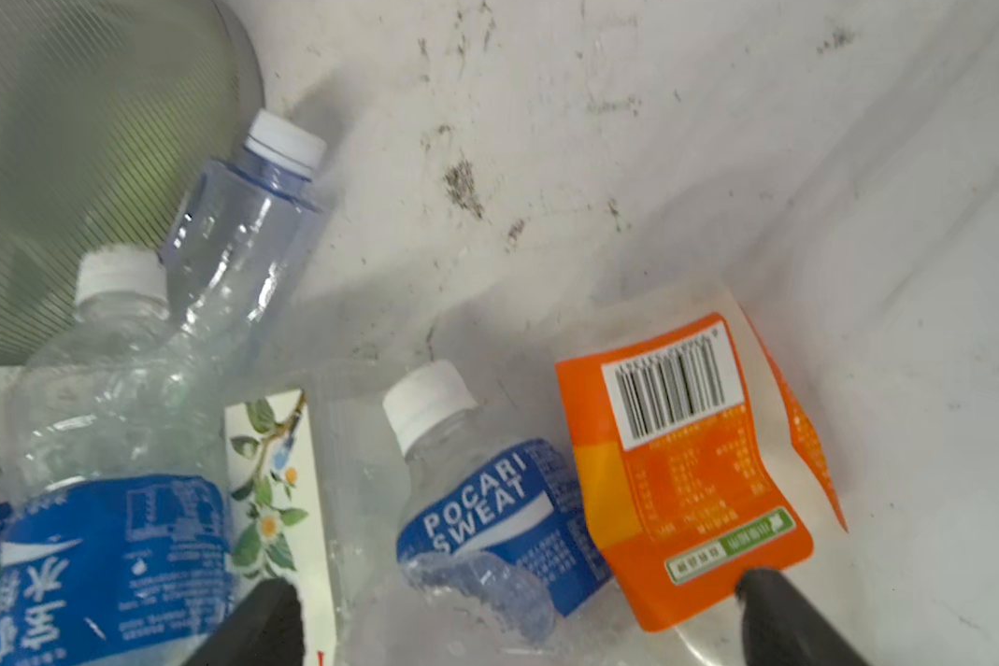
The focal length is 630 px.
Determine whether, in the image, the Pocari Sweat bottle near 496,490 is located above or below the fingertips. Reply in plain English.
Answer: In the image, the Pocari Sweat bottle near 496,490 is above the fingertips.
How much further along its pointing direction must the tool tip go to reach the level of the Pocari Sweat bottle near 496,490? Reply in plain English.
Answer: About 78 mm.
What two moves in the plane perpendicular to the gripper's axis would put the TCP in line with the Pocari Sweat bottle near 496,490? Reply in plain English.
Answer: Move 4 mm to the left and 61 mm down.
